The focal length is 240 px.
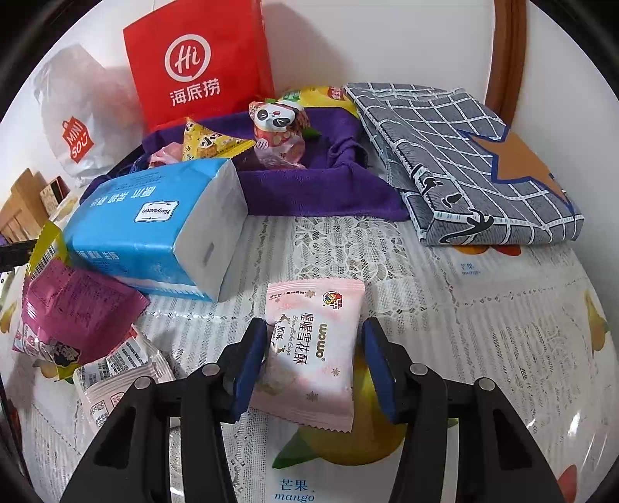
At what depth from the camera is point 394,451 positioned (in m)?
0.08

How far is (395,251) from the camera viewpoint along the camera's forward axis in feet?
0.52

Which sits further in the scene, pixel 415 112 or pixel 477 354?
pixel 415 112

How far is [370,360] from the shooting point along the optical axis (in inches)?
3.73

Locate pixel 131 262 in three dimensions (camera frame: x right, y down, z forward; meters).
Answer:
(-0.102, 0.000, 0.105)

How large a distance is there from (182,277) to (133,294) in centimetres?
6.3

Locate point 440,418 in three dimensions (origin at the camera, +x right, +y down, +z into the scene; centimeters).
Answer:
(3.6, 4.4, 4.9)

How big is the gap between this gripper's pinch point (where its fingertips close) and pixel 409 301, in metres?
0.06

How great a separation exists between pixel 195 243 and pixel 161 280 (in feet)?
0.11

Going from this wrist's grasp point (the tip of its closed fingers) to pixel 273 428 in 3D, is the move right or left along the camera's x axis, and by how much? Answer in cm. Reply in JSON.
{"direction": "left", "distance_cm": 2.0}

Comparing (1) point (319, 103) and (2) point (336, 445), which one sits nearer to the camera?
(2) point (336, 445)

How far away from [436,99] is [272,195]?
338mm

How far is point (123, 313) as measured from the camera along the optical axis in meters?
0.12

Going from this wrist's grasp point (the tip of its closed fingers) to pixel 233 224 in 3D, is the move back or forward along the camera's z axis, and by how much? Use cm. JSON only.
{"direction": "forward", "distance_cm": 3.0}

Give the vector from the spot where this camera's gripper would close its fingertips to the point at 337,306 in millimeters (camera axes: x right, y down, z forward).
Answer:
(11, -14, -10)

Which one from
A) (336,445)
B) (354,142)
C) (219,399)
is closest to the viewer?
(219,399)

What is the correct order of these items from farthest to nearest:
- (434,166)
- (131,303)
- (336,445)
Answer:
(434,166)
(131,303)
(336,445)

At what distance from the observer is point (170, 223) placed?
0.331 feet

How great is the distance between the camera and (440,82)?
0.33 m

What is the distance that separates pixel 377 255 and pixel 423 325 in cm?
5.7

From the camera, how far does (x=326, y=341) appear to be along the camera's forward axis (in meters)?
0.10

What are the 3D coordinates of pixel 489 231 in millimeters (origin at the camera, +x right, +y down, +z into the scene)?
(127, -22, 137)

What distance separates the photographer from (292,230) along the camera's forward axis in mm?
175

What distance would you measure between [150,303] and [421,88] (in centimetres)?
47.7

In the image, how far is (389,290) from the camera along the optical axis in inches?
5.45

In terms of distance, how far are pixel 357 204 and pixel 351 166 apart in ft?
0.10

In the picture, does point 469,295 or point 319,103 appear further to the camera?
point 319,103
